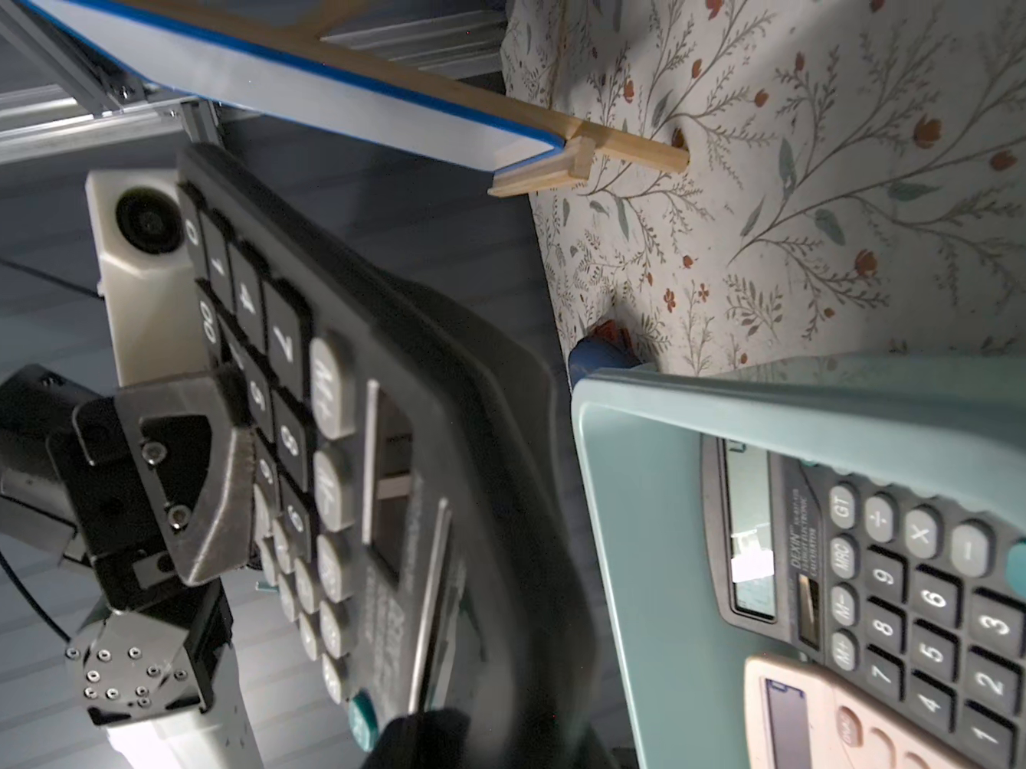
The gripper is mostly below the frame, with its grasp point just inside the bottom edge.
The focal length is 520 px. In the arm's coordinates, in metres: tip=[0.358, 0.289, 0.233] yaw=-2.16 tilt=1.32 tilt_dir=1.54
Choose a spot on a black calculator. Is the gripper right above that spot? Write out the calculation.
Black calculator: pixel (902, 585)
Where the gripper would land: right of the image
Offset right in the image: about -0.010 m
Offset up in the image: about -0.078 m
Image right, in the arm's axes = (cos(yaw), sin(yaw)) = (cos(-2.16), sin(-2.16)) = (-0.556, -0.831)
Image up, in the arm's axes = (-sin(yaw), cos(yaw)) = (0.831, -0.556)
Move = offset right * image right + offset up * image up = -0.010 * (-0.556, -0.831) + (-0.078) * (0.831, -0.556) = (-0.059, 0.052) m
Goal = tip + move = (0.358, 0.289) + (-0.059, 0.052) = (0.299, 0.341) m
Distance to move = sqrt((-0.059)^2 + 0.052^2) = 0.079 m
Lined up (within 0.02 m)? 0.079 >= 0.02, so no
